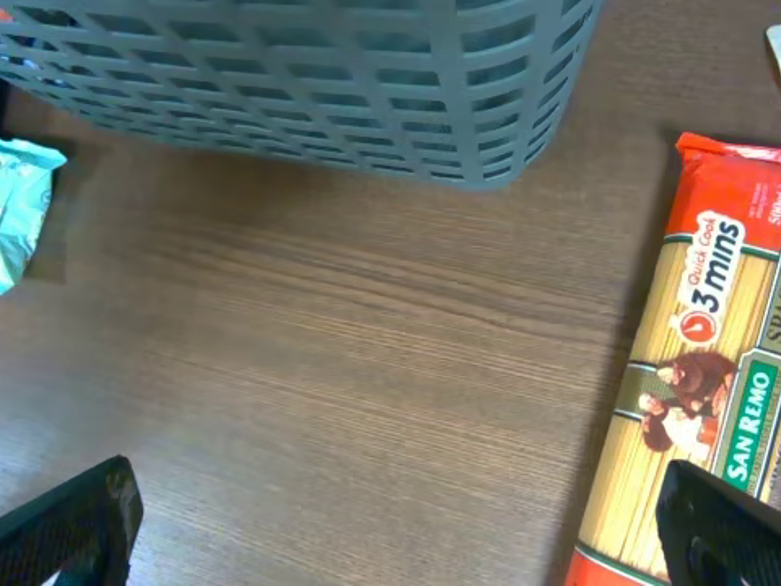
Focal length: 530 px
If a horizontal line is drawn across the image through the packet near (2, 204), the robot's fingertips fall below it.
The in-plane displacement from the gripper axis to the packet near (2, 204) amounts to 311 millimeters to the left and 35 millimeters down.
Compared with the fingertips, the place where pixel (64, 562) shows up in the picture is lower.
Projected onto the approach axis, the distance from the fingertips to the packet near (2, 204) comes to 323 millimeters.
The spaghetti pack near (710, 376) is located 244 millimeters from the end effector's fingertips.
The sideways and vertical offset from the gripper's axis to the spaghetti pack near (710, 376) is 162 millimeters to the right and 84 millimeters down.
